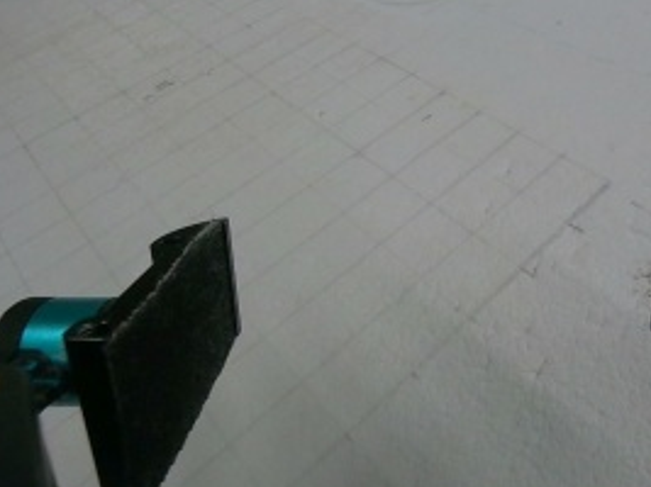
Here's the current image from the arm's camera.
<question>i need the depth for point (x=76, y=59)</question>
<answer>I'd say 28.7 centimetres.</answer>
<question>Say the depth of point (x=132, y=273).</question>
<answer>Approximately 18.8 centimetres.</answer>
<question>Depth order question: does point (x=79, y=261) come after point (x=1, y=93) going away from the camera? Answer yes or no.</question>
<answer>No</answer>
